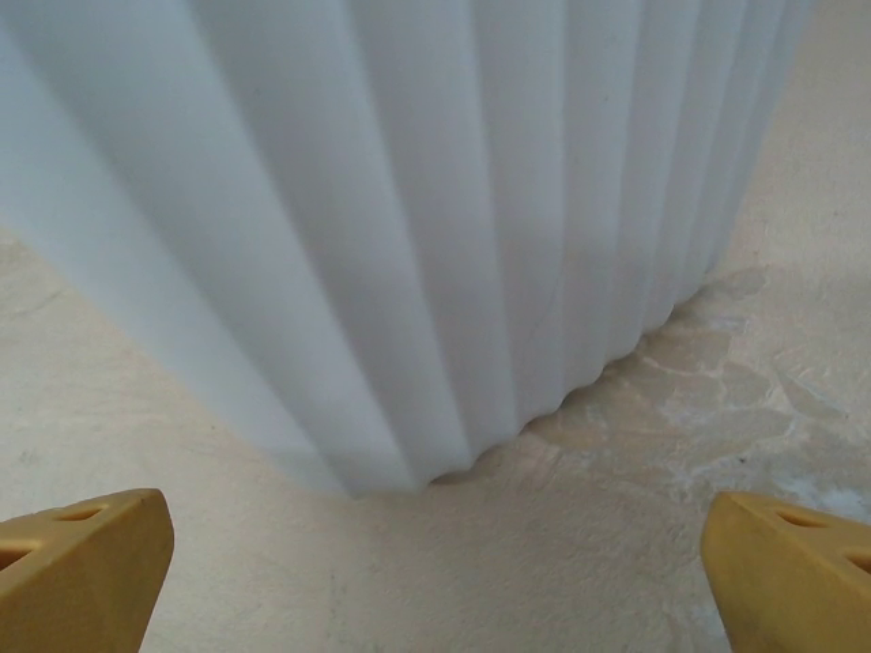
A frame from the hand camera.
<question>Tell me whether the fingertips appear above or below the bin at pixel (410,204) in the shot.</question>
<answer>below</answer>
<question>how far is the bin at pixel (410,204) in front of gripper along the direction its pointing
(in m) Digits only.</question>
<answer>0.016</answer>
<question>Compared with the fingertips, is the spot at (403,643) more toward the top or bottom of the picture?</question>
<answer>bottom</answer>
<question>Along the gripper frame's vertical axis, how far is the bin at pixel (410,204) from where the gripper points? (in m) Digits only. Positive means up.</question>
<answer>0.051</answer>
